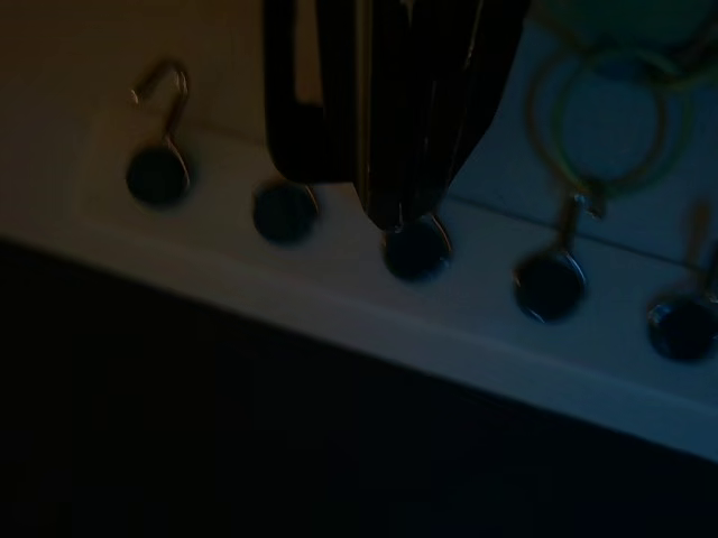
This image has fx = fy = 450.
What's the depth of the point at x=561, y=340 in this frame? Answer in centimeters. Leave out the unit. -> 14.0
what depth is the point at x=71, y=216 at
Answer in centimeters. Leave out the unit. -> 15.4
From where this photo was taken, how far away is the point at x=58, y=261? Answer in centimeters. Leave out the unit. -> 15.6
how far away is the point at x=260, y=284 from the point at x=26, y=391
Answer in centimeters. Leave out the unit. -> 9.8
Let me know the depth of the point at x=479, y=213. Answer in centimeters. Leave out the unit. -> 13.8
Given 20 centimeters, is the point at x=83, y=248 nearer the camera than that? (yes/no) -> Yes.
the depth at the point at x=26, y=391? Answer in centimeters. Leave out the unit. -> 16.2
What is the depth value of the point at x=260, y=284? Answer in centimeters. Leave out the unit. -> 15.0
